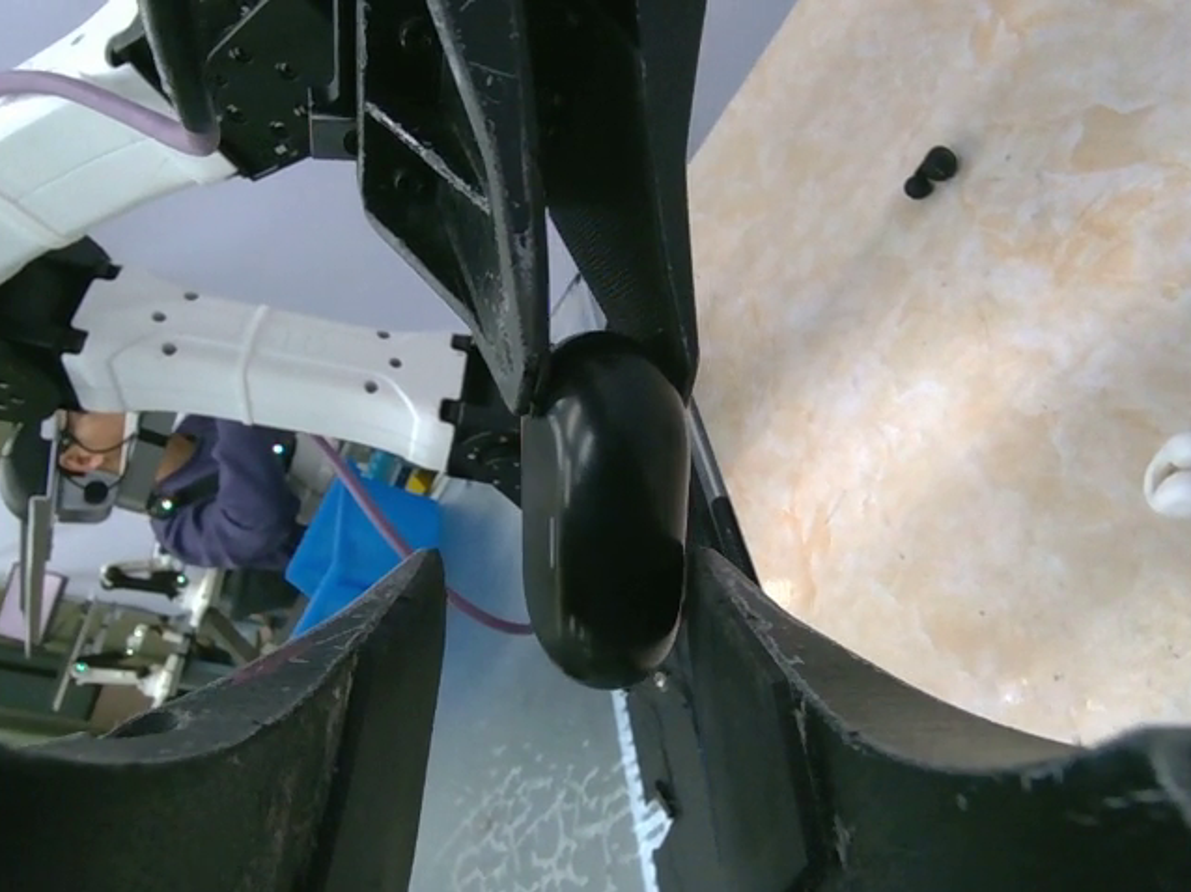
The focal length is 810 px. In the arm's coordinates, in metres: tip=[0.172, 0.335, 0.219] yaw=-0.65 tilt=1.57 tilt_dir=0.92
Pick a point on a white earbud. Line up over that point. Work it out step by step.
White earbud: at (1184, 495)
Where the gripper would land: (1161, 767)
Offset right in the picture ≈ 0.046 m
Offset up in the picture ≈ 0.065 m
Picture right, in the arm's axes = (cos(yaw), sin(yaw)) = (cos(-0.65), sin(-0.65)) = (0.796, -0.605)
Picture up, in the arm's axes = (-sin(yaw), cos(yaw)) = (0.605, 0.796)
Move = offset right * picture right + offset up * picture up = 0.046 * (0.796, -0.605) + 0.065 * (0.605, 0.796) = (0.076, 0.024) m
Goal = tip + move = (0.172, 0.335) + (0.076, 0.024) = (0.248, 0.359) m
Length of the move = sqrt(0.076^2 + 0.024^2) = 0.080 m
Lined up before the move (within 0.02 m)? 0.080 >= 0.02, so no
